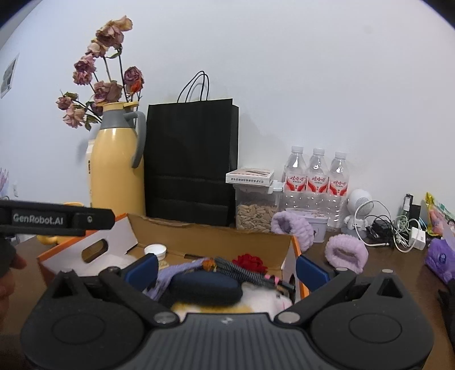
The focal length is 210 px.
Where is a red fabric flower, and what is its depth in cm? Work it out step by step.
Location: (250, 262)
Edge pixels: (237, 258), (267, 268)
Apparent size = √((267 − 237)² + (268 − 258)²) = 32 px
Real size ≈ 5.1 cm
Depth = focal length × real size ÷ apparent size = 210 × 5.1 ÷ 32 = 33.5 cm
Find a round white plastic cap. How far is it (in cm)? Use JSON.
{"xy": [320, 152], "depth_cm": 52.0}
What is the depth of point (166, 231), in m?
0.384
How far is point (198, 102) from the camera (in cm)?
48.5
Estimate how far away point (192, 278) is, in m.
0.184
